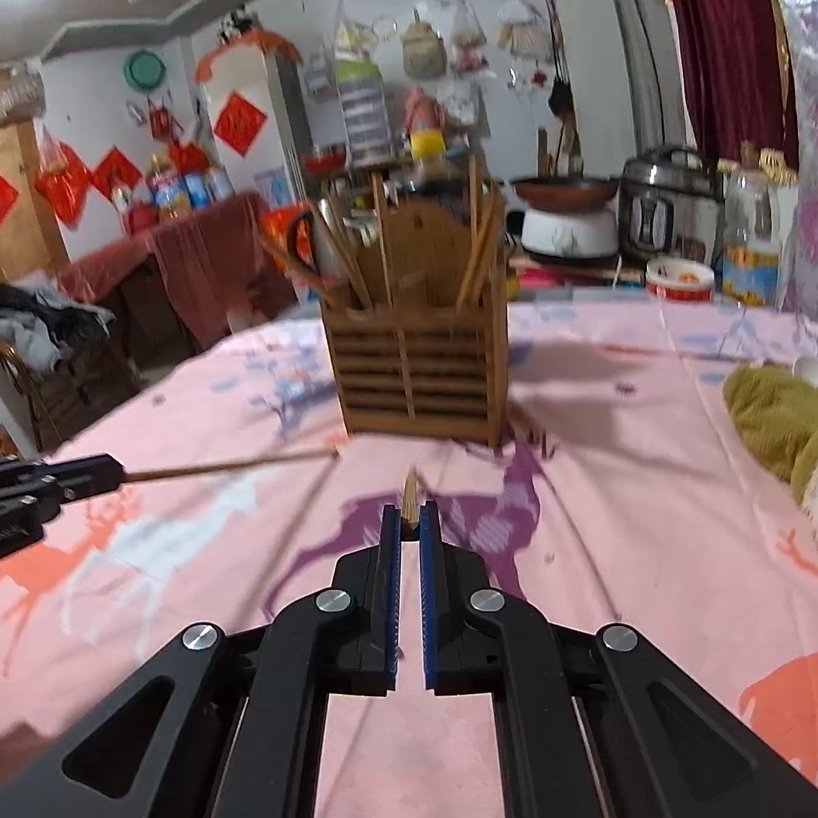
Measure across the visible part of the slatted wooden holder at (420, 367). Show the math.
True size ≈ 20.3 cm
Opposite edges: (412, 201), (416, 435)
Size in pixels = sqrt((416 - 412)^2 + (435 - 201)^2) = 234 px
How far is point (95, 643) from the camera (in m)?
0.19
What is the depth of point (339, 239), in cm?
36.4
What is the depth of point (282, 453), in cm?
37.6
